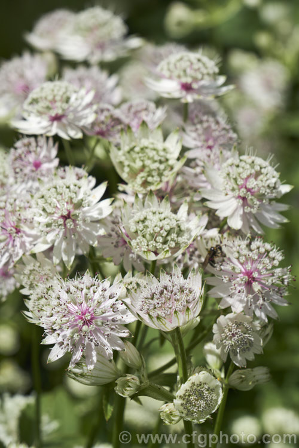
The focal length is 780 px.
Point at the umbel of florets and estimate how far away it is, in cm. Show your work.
Position in the image: (159, 227)
Opposite edges: (122, 224), (200, 232)
Span in the image = √((200 − 122)² + (232 − 224)²) = 78 px
True span ≈ 2.5 cm
Depth = focal length × true span ÷ span in the image = 780 × 2.5 ÷ 78 = 25.0 cm
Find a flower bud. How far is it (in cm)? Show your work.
Position in the image: (249, 378)
Opposite edges: (228, 383), (269, 373)
Span in the image = √((269 − 228)² + (383 − 373)²) = 42 px
True span ≈ 1.3 cm
Depth = focal length × true span ÷ span in the image = 780 × 1.3 ÷ 42 = 24.1 cm
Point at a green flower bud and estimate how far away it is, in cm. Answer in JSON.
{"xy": [131, 356], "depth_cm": 23.1}
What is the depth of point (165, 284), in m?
0.23
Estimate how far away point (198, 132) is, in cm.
29.0
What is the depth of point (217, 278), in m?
0.25
